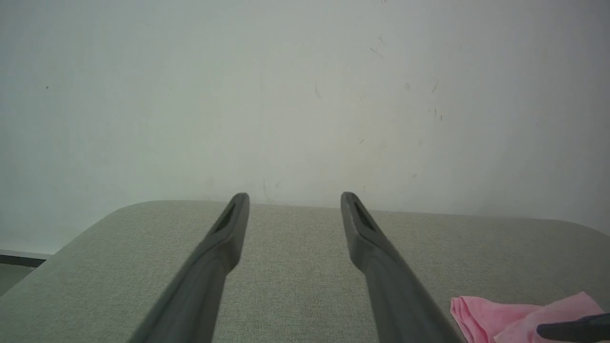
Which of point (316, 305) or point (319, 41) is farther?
point (319, 41)

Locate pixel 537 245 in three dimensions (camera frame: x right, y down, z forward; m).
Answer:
(0.416, 0.139, 0.393)

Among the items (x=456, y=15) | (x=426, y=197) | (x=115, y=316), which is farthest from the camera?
(x=426, y=197)

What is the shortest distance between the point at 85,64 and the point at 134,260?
0.487m

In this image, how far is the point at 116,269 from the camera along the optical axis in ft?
0.981

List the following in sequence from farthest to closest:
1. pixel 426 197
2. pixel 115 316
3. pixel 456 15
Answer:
pixel 426 197 > pixel 456 15 > pixel 115 316

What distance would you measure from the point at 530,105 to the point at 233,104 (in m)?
0.704

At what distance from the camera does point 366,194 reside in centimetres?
62.4

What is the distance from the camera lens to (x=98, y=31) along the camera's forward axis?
1.598 feet

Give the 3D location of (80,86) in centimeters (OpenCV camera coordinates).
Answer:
(-51.8, -18.9, 52.9)

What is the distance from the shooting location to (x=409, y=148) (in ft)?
1.895

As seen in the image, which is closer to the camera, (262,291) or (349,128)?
(262,291)

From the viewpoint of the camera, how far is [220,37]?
0.493m

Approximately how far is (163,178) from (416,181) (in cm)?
66.3

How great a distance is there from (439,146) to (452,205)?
0.605 ft

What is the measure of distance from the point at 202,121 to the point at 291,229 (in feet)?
1.141

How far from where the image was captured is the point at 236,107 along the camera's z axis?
0.546m

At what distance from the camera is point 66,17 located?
1.557 feet

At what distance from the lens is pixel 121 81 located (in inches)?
20.68

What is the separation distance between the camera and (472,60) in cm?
50.0

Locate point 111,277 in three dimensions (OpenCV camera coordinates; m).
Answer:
(-0.239, 0.139, 0.287)

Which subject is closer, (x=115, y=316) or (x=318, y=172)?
(x=115, y=316)

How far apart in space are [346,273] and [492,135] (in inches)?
20.89
